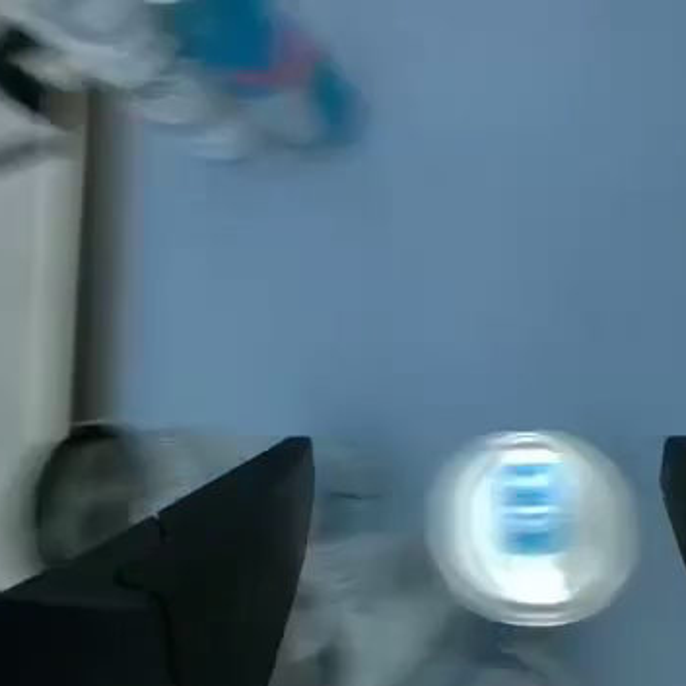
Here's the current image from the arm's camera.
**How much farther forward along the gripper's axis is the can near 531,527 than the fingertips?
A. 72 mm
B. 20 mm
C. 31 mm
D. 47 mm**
D

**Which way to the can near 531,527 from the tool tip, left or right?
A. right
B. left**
A

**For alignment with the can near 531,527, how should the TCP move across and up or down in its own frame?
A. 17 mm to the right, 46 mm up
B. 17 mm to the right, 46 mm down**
B

